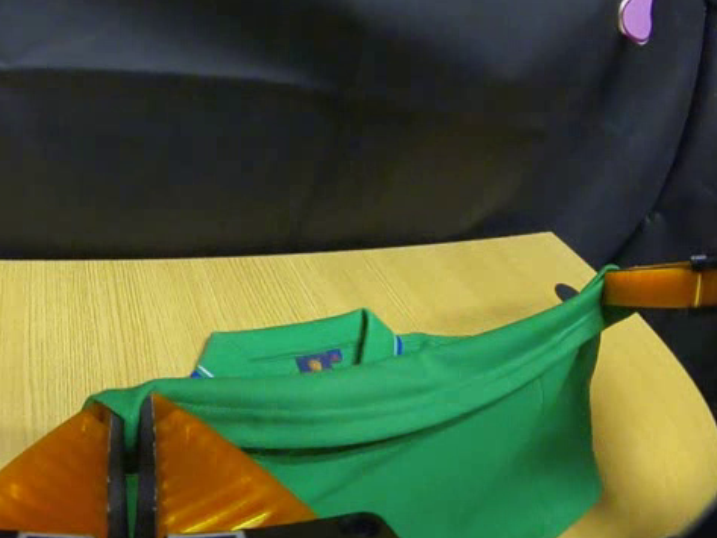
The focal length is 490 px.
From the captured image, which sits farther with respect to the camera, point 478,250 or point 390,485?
point 478,250

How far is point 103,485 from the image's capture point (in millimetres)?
91

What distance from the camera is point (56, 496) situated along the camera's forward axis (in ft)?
0.266

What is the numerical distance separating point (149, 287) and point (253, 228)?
0.395 ft

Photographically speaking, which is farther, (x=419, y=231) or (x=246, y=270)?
(x=419, y=231)

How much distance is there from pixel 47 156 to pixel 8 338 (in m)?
0.157

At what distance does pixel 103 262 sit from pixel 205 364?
0.145m

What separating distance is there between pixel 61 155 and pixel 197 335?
0.612 ft

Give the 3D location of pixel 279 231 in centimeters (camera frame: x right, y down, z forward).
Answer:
(-7.6, -4.1, 46.1)

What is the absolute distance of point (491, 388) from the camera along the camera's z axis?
34.9 centimetres

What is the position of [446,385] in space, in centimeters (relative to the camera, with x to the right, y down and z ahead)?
(6.6, 8.9, 32.5)

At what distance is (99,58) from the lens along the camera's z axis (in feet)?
0.852

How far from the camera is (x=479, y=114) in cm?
48.6

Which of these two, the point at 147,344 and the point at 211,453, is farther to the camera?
the point at 147,344

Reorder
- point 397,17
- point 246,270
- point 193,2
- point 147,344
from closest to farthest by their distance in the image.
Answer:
point 193,2 < point 147,344 < point 397,17 < point 246,270

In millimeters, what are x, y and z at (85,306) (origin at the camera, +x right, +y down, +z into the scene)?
(-200, 37, 320)

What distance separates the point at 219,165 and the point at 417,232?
0.909 ft

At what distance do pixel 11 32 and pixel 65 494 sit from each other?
1.007ft

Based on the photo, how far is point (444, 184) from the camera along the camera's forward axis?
53.6cm

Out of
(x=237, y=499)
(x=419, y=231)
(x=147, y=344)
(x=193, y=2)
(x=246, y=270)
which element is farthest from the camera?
(x=419, y=231)

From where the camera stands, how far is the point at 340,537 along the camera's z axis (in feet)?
0.262

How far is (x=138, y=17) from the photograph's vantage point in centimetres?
25.6

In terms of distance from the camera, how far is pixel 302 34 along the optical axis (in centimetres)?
32.8
